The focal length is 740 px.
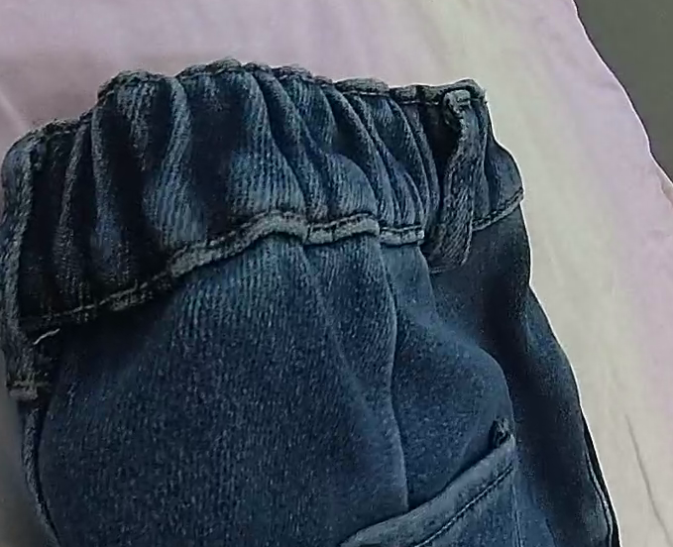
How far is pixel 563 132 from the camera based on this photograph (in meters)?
0.544

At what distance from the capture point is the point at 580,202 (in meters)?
0.519

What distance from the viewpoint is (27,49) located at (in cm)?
16.0

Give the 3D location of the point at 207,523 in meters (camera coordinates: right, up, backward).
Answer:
(-0.020, -0.040, -0.112)

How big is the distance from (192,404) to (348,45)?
22.6 centimetres

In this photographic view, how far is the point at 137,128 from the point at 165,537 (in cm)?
7.2

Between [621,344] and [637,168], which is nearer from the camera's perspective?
[621,344]

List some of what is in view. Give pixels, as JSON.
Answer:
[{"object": "blue denim pants", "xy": [282, 362]}]

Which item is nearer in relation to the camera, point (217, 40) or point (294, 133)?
point (294, 133)

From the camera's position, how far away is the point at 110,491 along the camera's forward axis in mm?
109

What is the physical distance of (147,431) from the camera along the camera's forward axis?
0.112m

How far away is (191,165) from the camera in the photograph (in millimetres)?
130

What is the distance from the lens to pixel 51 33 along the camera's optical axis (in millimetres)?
168

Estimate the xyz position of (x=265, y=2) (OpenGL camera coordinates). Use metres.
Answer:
(-0.024, 0.102, -0.263)

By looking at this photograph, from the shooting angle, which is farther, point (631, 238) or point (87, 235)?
point (631, 238)

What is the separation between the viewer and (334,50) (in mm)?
292

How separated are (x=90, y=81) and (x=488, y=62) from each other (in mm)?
340

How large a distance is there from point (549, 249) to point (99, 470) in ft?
1.193
